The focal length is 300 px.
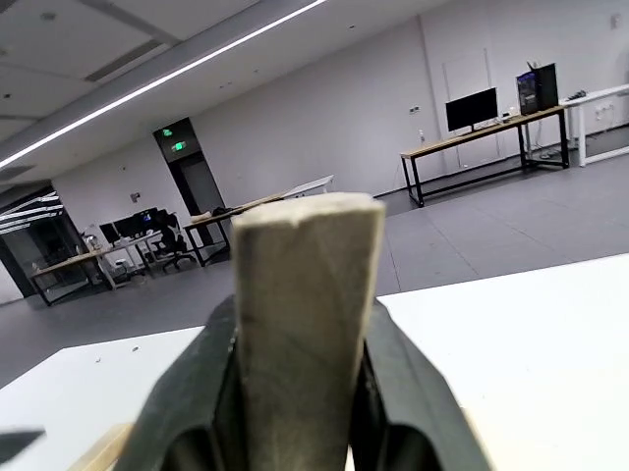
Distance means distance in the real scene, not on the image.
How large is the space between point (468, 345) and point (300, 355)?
0.314m

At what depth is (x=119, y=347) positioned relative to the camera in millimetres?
587

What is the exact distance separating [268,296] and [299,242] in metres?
0.012

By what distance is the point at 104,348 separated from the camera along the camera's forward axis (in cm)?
60.7

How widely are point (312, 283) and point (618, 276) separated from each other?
17.28 inches

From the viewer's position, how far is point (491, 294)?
37.0cm

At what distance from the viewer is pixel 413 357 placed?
61 mm

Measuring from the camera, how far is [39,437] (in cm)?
40.9

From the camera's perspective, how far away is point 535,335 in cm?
29.8

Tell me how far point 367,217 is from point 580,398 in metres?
0.289

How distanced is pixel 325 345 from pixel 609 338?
0.343 meters

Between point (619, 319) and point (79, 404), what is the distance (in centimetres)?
69.2

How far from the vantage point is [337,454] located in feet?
0.218

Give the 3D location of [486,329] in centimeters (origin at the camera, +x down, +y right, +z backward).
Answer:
(8.0, 18.9, -32.5)

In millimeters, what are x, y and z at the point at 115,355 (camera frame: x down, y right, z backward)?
(187, -368, -560)

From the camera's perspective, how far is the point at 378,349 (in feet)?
0.202

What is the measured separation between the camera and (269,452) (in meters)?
0.066

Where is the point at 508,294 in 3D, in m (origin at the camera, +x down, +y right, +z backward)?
(0.047, 0.237, -0.361)
